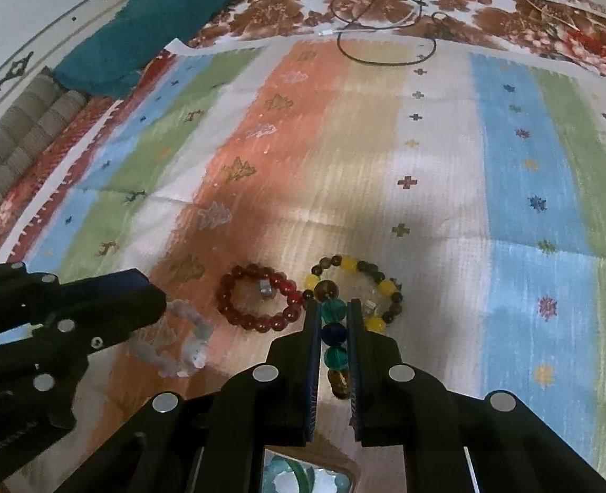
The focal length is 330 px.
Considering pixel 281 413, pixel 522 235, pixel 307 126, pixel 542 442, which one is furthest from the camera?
pixel 307 126

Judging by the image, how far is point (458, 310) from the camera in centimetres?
23.4

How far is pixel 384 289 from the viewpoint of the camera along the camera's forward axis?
0.848 feet

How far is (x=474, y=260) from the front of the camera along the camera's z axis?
0.251 m

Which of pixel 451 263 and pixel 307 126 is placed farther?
pixel 307 126

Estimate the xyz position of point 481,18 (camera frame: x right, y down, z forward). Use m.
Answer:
(0.363, -0.485, 0.482)

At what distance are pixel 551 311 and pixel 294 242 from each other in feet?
0.790

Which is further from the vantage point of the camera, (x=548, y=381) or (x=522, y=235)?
(x=522, y=235)

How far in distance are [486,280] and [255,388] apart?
0.233 metres

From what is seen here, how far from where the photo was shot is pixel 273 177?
34.9 centimetres

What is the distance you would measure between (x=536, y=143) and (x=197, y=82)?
0.557 meters

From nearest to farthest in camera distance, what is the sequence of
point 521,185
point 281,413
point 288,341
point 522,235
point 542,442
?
point 542,442 < point 281,413 < point 288,341 < point 522,235 < point 521,185

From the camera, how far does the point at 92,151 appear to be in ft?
1.603

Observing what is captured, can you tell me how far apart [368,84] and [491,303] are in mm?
339

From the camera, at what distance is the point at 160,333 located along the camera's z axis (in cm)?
26.6

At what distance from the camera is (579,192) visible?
10.18 inches

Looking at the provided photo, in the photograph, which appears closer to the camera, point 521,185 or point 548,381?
point 548,381

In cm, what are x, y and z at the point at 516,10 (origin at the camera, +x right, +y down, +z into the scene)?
(46.4, -53.6, 46.5)

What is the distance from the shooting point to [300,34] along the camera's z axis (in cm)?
55.3

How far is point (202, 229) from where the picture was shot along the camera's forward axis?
1.077 ft

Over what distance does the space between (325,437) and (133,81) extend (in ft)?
2.404

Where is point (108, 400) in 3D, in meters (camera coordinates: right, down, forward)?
(-0.186, 0.144, 0.240)

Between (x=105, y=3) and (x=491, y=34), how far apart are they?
3.721 feet
